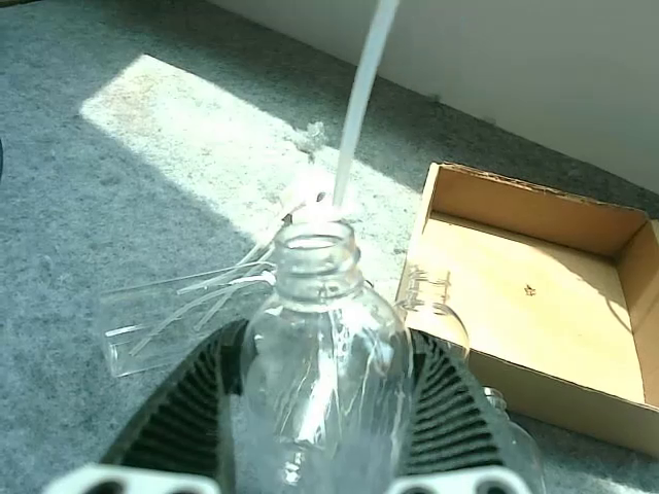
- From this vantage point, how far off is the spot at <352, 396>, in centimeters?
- About 10.9 centimeters
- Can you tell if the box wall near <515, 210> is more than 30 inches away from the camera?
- No
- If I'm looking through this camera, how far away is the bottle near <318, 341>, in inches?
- About 4.3 inches
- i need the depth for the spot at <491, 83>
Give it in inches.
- About 17.8 inches
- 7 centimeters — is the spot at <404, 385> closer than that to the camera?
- No
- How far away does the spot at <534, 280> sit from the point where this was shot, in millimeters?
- About 313 millimeters
